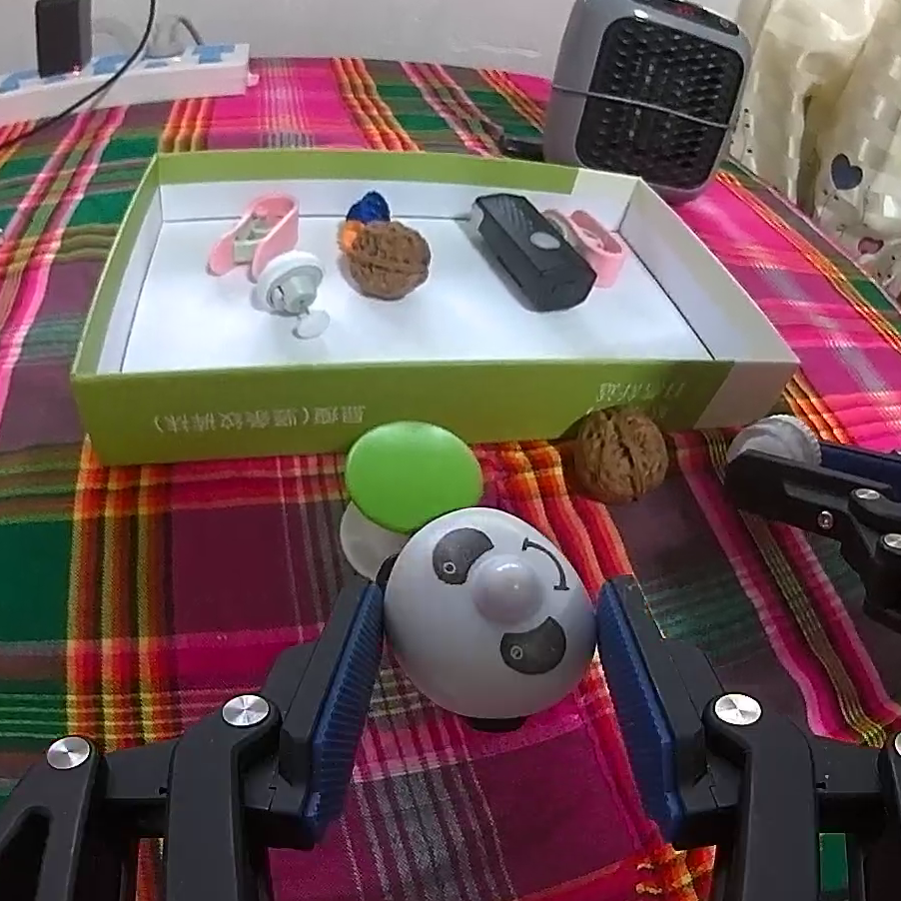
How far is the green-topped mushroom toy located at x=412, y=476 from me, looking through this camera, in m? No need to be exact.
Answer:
~0.15 metres.
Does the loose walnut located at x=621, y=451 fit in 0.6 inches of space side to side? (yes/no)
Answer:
No.
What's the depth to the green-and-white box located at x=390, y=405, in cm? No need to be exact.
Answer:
~17 centimetres.
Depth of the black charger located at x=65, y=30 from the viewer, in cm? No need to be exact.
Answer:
~29 centimetres.
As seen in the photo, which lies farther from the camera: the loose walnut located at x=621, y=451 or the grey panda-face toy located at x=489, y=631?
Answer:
The loose walnut.
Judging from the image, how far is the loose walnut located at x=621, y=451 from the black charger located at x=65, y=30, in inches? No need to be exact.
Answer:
~19 inches.
